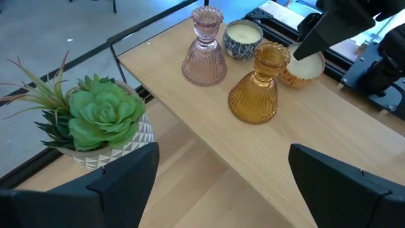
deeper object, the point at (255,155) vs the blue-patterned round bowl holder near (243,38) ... the blue-patterned round bowl holder near (243,38)
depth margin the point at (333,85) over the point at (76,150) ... 262 mm
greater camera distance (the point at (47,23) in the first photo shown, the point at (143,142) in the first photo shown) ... the point at (47,23) in the first photo shown
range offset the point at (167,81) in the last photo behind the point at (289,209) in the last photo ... 82 mm
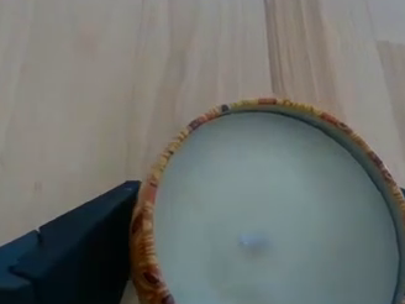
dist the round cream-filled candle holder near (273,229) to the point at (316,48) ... 79 mm
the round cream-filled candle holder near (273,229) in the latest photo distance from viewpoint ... 88 mm
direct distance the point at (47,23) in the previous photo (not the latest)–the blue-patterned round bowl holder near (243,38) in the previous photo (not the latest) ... 2384 mm
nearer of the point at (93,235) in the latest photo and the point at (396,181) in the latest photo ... the point at (93,235) in the latest photo
